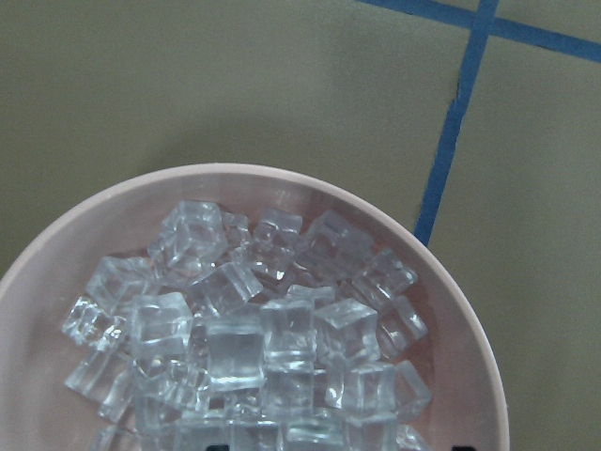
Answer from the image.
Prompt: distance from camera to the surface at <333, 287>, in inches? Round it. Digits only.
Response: 8

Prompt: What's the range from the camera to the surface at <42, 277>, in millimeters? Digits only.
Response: 173

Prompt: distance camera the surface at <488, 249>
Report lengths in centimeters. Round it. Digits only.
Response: 25

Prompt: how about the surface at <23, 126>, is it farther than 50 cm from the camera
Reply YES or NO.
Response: NO.

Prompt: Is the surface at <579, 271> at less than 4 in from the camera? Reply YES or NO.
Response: NO.

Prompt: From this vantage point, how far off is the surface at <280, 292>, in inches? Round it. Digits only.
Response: 8

